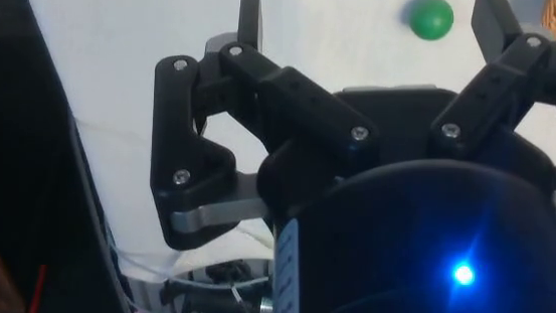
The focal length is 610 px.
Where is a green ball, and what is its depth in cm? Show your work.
Position in the image: (430, 17)
Edge pixels: (411, 11), (451, 24)
Span in the image = sqrt((451 - 411)^2 + (24 - 11)^2) = 42 px
True span: about 4.1 cm
Distance from the camera = focal length * true span / span in the image = 610 * 4.1 / 42 = 59.5 cm
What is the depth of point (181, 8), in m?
0.62
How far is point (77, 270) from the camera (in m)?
1.14
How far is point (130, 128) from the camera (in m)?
0.74
